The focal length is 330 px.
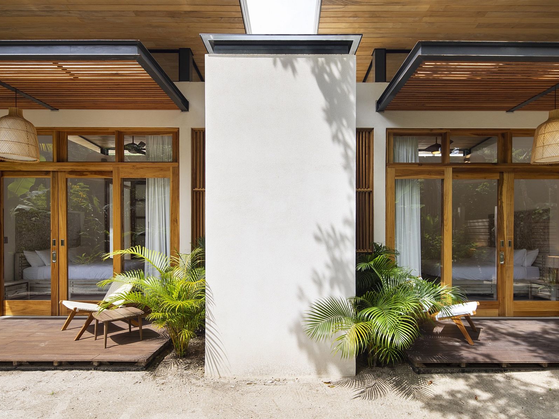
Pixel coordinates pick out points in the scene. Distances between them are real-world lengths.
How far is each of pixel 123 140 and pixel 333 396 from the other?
15.5 feet

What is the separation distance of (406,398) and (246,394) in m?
1.54

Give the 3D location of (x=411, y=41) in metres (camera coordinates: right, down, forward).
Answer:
(2.13, -2.72, 5.37)

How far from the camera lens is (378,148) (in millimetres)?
5189

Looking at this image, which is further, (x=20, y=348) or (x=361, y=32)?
(x=361, y=32)

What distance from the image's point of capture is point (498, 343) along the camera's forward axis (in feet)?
13.4

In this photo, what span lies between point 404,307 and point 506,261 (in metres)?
3.05

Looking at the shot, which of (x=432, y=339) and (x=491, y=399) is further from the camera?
(x=432, y=339)

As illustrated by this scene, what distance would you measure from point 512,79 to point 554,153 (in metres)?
1.05

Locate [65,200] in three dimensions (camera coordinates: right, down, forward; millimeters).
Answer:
(-3408, -136, 5331)

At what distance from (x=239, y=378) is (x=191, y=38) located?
489cm

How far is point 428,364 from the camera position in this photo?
3.65m

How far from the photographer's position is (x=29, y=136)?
4306 millimetres

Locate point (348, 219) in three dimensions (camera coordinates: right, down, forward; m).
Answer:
(0.74, 0.11, 3.54)

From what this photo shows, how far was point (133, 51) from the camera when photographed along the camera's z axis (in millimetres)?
3500

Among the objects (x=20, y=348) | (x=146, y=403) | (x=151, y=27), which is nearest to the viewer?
(x=146, y=403)

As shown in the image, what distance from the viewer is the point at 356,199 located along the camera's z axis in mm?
5230

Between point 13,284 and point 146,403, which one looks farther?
point 13,284

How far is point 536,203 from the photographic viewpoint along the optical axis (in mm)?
5368

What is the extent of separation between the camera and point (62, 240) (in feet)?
17.4

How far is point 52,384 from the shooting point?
340cm

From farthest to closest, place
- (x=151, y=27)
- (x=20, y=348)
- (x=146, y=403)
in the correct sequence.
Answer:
(x=151, y=27)
(x=20, y=348)
(x=146, y=403)

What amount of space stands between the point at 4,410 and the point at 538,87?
22.5 ft
